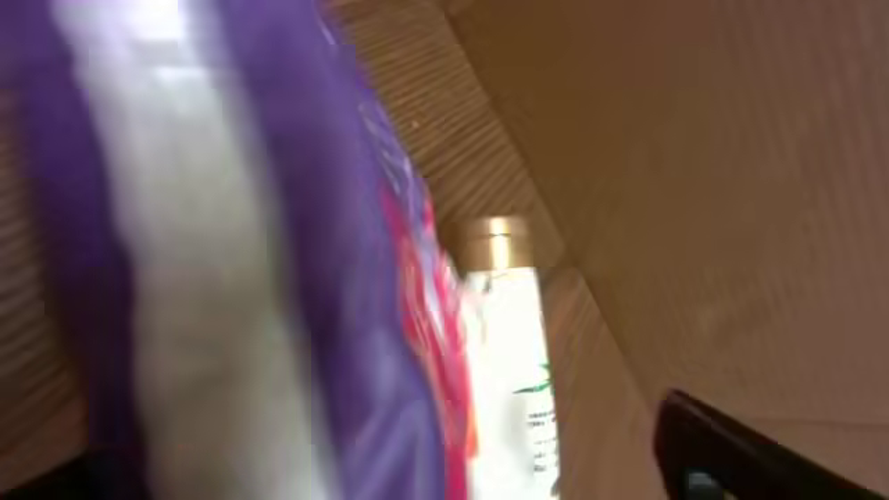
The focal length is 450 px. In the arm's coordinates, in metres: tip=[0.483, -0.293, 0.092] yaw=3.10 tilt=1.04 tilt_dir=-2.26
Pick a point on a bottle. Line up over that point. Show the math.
Bottle: at (514, 450)
Where the gripper would land: (268, 407)
Offset right in the picture: about 0.124 m
Offset up in the picture: about -0.020 m
Picture right, in the arm's axes = (cos(yaw), sin(yaw)) = (cos(3.10), sin(3.10)) = (-0.999, 0.042)
Picture up, in the arm's axes = (-sin(yaw), cos(yaw)) = (-0.042, -0.999)
Move = offset right * picture right + offset up * picture up = 0.124 * (-0.999, 0.042) + (-0.020) * (-0.042, -0.999) = (-0.123, 0.025) m
New position = tip + move = (0.483, -0.293) + (-0.123, 0.025) = (0.360, -0.268) m
Distance to move = sqrt((-0.123)^2 + 0.025^2) = 0.126 m
Lined up before moving (within 0.02 m)? 0.126 >= 0.02, so no
